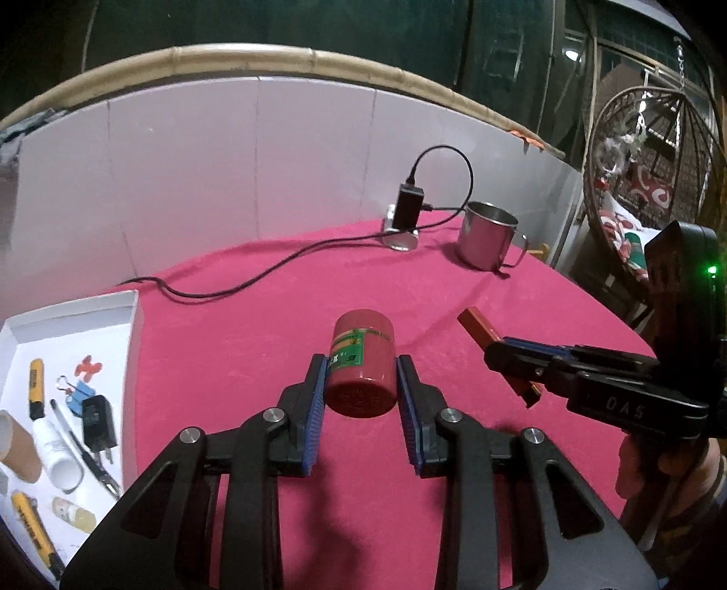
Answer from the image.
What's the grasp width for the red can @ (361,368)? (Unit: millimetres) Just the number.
26

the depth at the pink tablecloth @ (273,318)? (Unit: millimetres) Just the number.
284

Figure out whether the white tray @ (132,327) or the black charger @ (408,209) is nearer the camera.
white tray

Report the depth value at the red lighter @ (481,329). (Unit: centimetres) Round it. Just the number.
17

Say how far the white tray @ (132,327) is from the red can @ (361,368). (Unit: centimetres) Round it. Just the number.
24

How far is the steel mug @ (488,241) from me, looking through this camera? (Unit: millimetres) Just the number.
389

